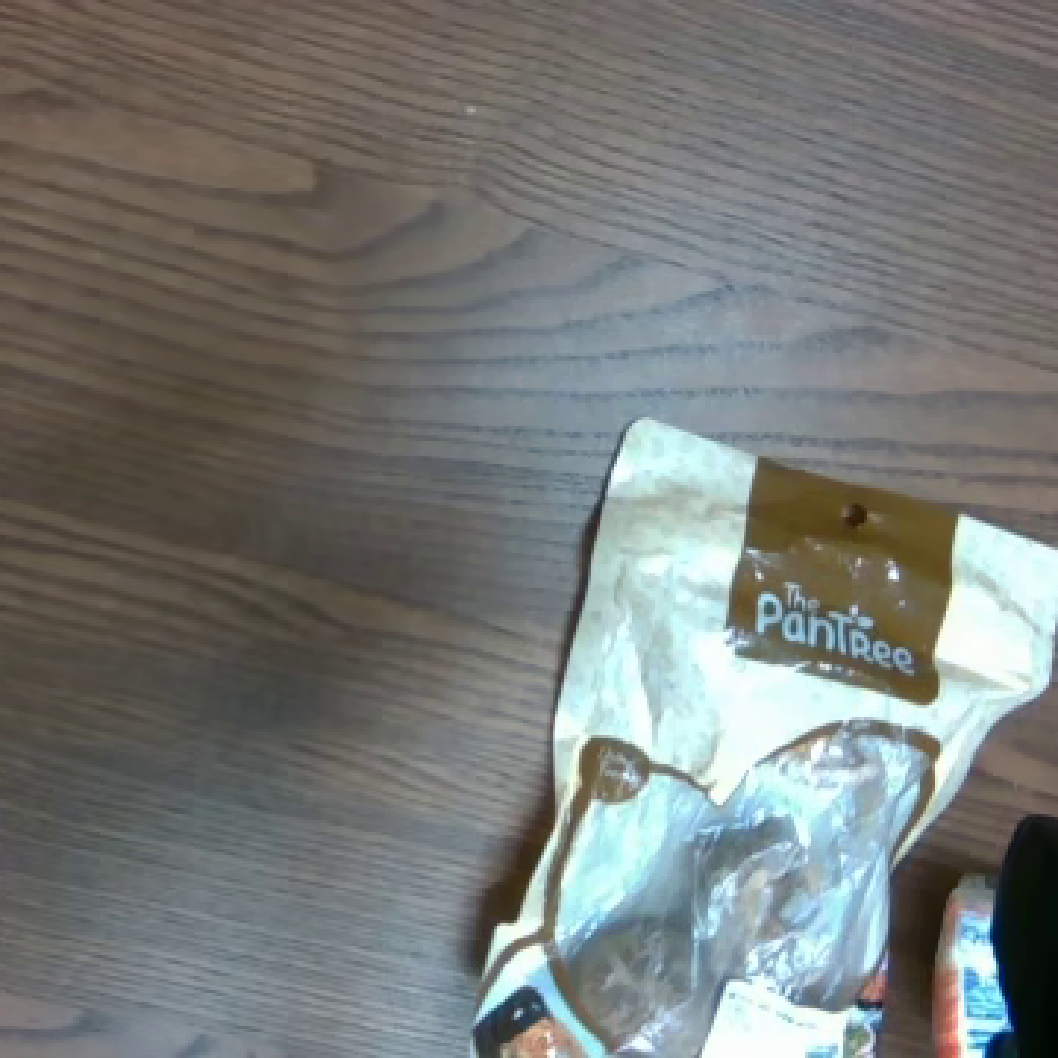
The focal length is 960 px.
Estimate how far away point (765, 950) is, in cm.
30.0
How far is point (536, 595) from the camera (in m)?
0.307
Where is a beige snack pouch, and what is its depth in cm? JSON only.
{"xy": [818, 627], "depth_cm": 29.0}
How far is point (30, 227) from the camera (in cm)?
28.4
